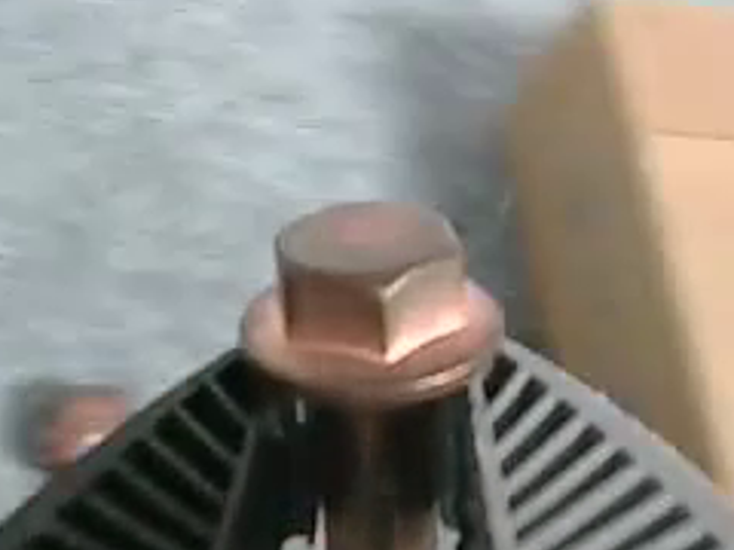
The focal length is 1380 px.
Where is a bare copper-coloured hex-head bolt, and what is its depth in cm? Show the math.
Pixel: (84, 414)
Edge pixels: (33, 461), (109, 385)
Span in the image = √((109 − 33)² + (461 − 385)²) = 107 px
True span ≈ 2.1 cm
Distance = focal length × true span / span in the image = 1380 × 2.1 / 107 = 27.1 cm
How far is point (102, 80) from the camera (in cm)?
32.6
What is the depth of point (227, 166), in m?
0.33
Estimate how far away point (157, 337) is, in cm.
29.0
